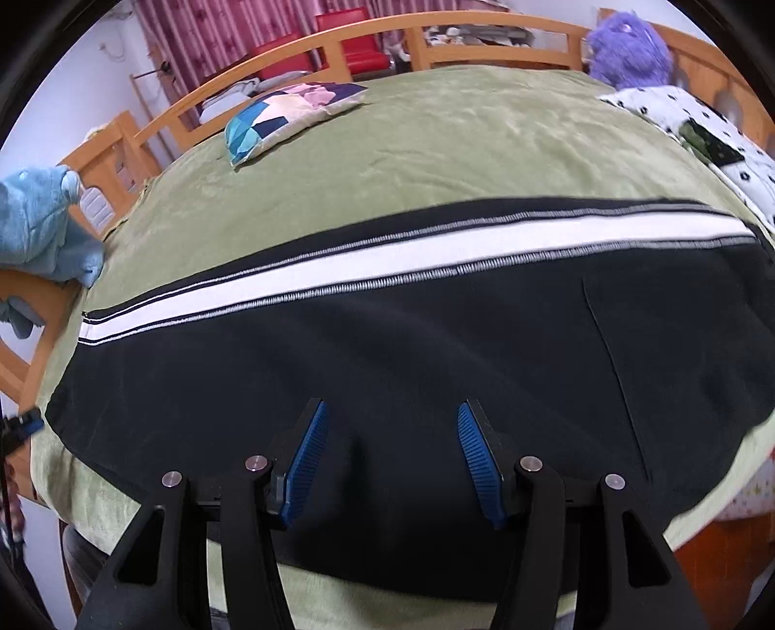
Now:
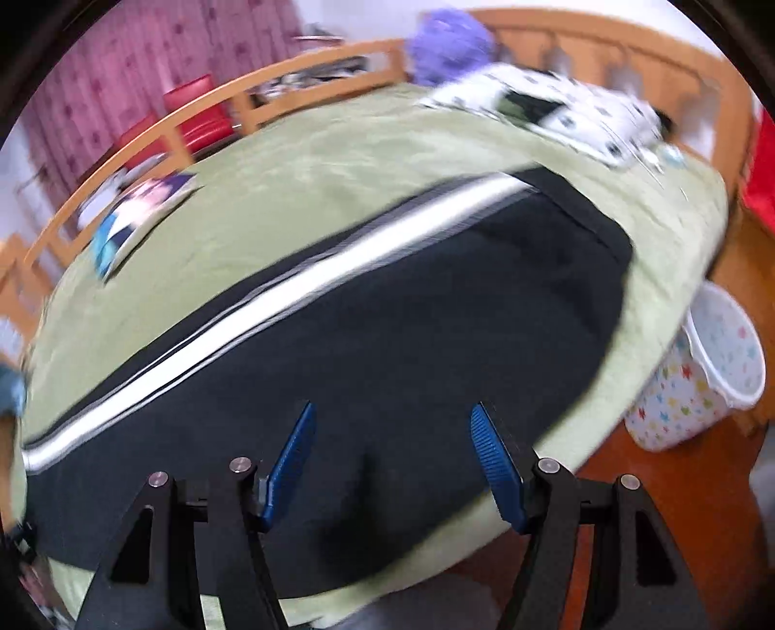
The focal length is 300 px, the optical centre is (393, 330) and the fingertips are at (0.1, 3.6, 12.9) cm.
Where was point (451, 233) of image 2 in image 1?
[704, 247]
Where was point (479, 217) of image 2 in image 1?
[724, 243]
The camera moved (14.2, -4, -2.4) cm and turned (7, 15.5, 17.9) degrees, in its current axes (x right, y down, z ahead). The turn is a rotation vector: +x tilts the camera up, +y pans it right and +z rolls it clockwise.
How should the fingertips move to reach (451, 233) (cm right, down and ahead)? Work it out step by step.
Match in image 1: (704, 247)
Lens distortion: too large to triangulate
Depth: about 24.6 cm
Right of the camera: about 5.0 cm
Down from the camera: about -8.3 cm
From the fingertips = (right, down, depth) - fingertips = (5.0, -8.3, 24.6) - (0.1, 3.6, 12.9) = (4.9, -11.9, 11.7) cm
Is that point where the fingertips would close? no
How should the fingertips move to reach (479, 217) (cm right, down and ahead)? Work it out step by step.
Match in image 1: (724, 243)
Lens distortion: too large to triangulate
Depth: about 24.4 cm
Right of the camera: about 7.6 cm
Down from the camera: about -9.9 cm
From the fingertips = (right, down, depth) - fingertips = (7.6, -9.9, 24.4) - (0.1, 3.6, 12.9) = (7.5, -13.5, 11.5) cm
Is that point where the fingertips would close? no
